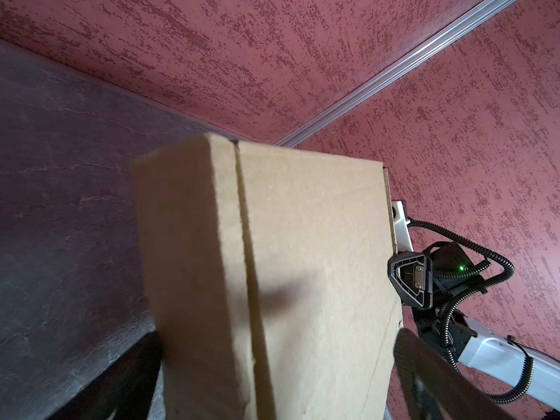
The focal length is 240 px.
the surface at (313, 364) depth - 4.5 inches
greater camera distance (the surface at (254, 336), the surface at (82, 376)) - the surface at (82, 376)
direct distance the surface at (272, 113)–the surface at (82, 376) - 23.9 inches
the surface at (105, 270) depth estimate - 9.6 inches
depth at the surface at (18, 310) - 7.2 inches
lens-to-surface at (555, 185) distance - 23.3 inches
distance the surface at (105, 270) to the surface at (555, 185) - 37.0 inches
